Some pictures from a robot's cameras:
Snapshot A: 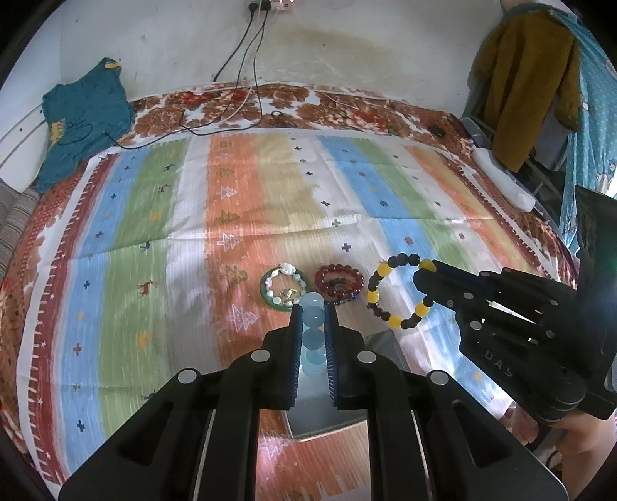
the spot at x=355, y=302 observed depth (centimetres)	34.5
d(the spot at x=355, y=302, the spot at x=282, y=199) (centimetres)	24.2
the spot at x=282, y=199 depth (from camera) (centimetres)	45.3
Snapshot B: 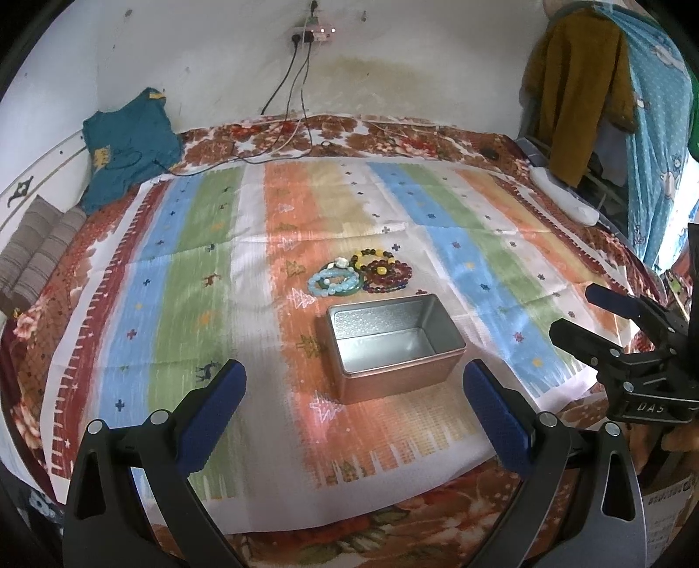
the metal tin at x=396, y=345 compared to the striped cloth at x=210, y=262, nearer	metal tin
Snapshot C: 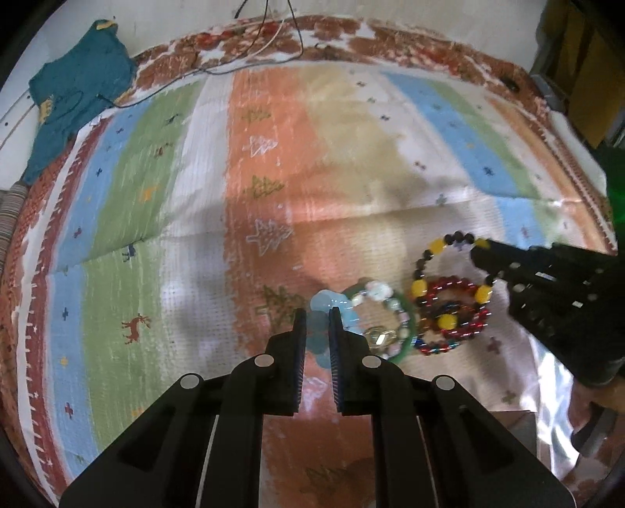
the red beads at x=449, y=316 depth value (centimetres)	17.2
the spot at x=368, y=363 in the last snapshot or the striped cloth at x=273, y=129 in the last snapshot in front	spot at x=368, y=363 in the last snapshot
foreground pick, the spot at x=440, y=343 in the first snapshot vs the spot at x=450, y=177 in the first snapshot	spot at x=440, y=343 in the first snapshot
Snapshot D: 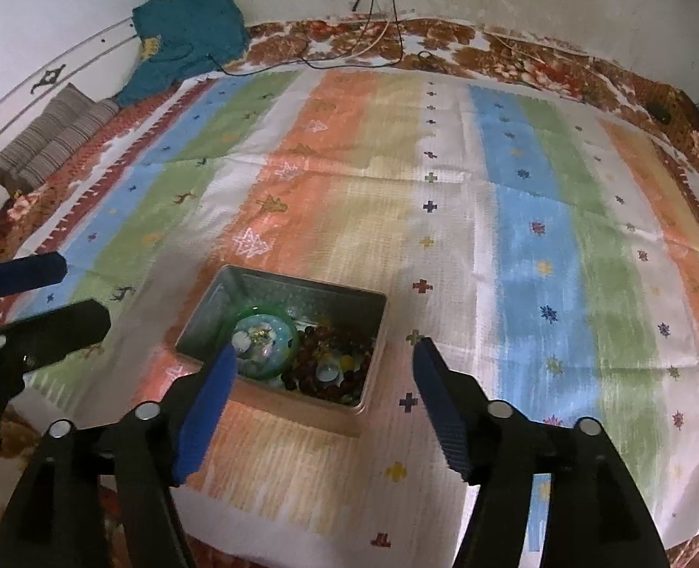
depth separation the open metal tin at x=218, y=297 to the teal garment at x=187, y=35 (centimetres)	45.6
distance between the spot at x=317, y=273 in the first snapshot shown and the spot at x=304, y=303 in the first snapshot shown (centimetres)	23.6
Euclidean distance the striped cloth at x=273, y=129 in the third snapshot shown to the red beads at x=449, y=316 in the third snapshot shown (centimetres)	29.4
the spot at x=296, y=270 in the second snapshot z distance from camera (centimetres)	42.7
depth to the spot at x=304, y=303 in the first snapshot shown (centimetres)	12.4
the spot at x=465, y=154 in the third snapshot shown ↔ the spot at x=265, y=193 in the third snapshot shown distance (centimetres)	30.4
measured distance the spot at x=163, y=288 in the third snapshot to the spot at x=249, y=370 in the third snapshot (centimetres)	15.8
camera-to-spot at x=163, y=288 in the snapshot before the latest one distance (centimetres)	18.0
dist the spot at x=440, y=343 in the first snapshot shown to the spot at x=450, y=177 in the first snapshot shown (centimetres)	64.3
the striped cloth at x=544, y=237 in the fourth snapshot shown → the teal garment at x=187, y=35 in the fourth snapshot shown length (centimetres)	109.7
